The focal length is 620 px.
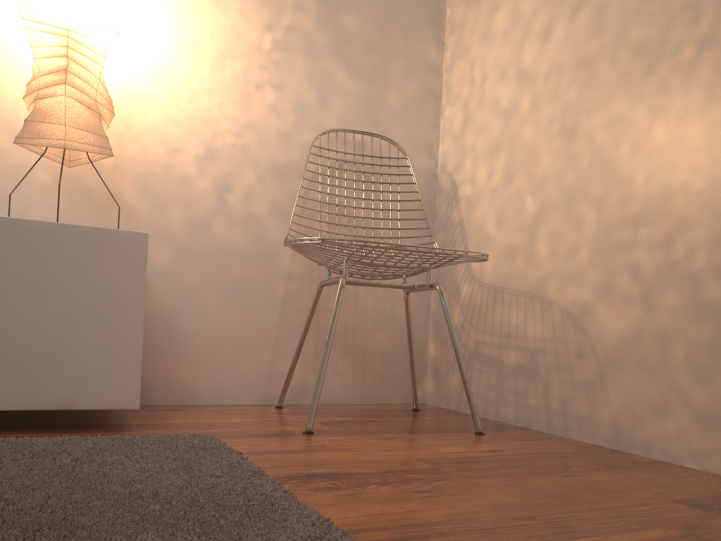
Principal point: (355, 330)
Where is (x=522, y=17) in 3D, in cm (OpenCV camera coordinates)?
(50, -93, 185)

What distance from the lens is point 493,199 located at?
6.35ft

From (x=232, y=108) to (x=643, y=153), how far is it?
1171 mm

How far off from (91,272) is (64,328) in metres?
0.13

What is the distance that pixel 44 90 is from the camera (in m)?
1.45

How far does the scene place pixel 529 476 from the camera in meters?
1.14

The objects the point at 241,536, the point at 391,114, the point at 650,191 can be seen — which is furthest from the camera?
the point at 391,114

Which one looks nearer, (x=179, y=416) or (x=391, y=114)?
(x=179, y=416)

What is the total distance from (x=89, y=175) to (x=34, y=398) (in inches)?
28.8

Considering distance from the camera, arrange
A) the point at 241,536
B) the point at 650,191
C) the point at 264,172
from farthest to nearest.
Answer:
the point at 264,172 → the point at 650,191 → the point at 241,536

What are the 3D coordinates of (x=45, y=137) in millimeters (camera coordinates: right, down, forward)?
(-723, -450, 1448)

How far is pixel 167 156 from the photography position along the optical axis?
1.82 m

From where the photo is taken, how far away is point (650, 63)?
1441 millimetres

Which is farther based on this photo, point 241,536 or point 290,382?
point 290,382

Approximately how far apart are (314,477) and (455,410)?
110 centimetres

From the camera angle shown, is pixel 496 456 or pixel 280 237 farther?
pixel 280 237

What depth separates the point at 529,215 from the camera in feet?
5.86

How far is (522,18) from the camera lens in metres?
1.85

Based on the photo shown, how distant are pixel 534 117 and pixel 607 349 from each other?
2.37 feet

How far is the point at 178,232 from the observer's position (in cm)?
184

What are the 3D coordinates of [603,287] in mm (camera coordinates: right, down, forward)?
(611, -108, 1533)

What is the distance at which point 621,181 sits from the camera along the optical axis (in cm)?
150

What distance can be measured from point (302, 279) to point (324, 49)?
0.75 m
